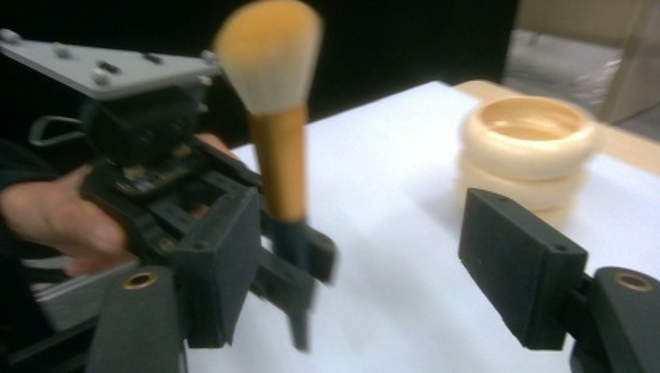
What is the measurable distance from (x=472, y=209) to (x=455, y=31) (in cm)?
110.1

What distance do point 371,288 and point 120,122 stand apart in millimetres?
218

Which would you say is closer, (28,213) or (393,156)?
(28,213)

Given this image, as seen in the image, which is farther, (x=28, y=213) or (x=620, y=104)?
(x=620, y=104)

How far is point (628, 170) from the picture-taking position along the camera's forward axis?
0.349 m

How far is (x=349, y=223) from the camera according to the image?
1.140ft

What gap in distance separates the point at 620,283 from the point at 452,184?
0.320 meters

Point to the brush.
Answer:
(277, 140)

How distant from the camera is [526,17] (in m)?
1.553

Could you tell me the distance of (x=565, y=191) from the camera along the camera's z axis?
0.876 feet

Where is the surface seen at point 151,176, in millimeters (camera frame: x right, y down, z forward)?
(-93, -6, 177)

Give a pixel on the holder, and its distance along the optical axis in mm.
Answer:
(528, 143), 247 mm

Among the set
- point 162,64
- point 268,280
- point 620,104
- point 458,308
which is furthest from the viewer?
point 620,104

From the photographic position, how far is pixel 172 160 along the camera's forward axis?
0.190 metres

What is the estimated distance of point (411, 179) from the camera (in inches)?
15.22

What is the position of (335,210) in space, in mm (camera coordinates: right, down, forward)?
(7, 25, 364)

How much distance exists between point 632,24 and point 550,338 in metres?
1.644

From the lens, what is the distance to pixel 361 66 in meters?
0.925

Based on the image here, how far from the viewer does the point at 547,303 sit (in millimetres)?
71
